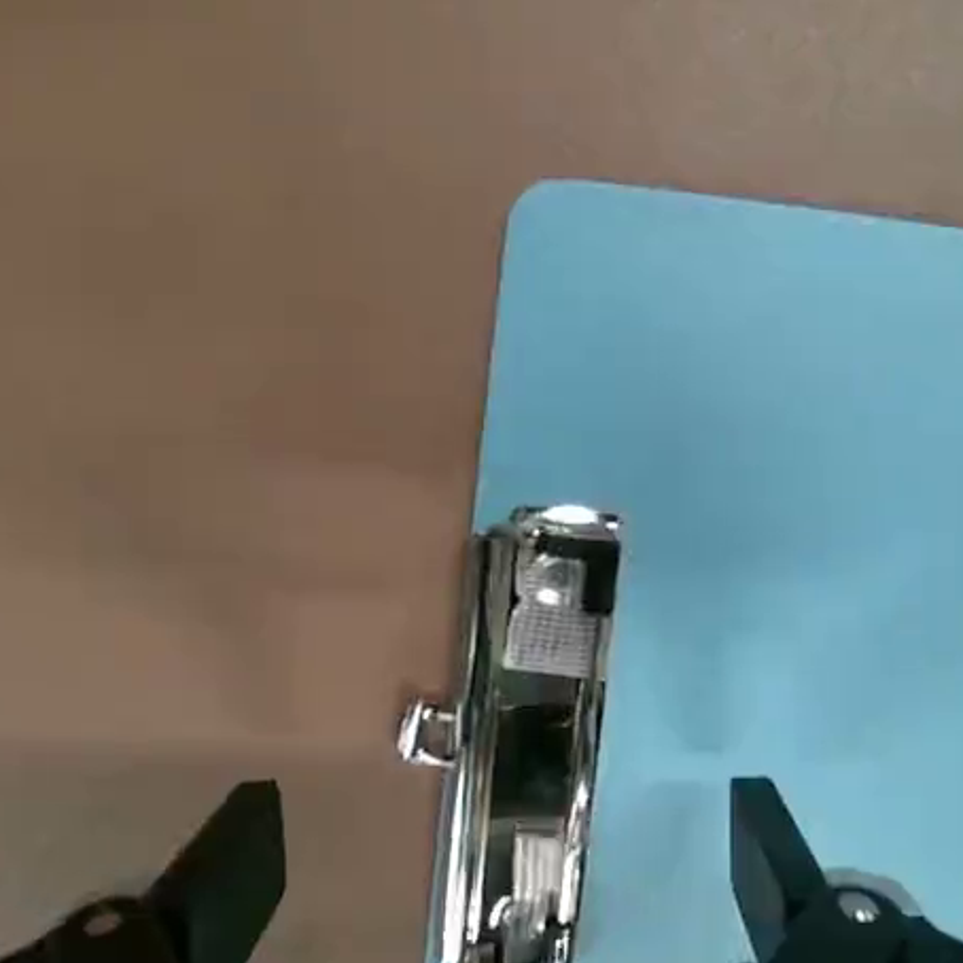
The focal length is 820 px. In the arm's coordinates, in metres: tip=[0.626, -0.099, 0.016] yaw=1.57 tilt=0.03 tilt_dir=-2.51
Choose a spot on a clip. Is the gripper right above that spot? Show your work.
Clip: pixel (535, 741)
Where the gripper would land: (513, 789)
Gap right in the image ≈ 0.004 m
Gap up in the image ≈ 0.010 m
Image right, in the arm's axes = (cos(yaw), sin(yaw)) = (cos(1.57), sin(1.57)) = (0.001, 1.000)
Image up, in the arm's axes = (-sin(yaw), cos(yaw)) = (-1.000, 0.001)
Move = gap right × image right + gap up × image up = 0.004 × (0.001, 1.000) + 0.010 × (-1.000, 0.001) = (-0.010, 0.004) m
New position = tip + move = (0.626, -0.099) + (-0.010, 0.004) = (0.616, -0.095) m
Length of the move = √((-0.010)² + 0.004²) = 0.011 m
Lined up (within 0.02 m)? 0.011 < 0.02, so yes
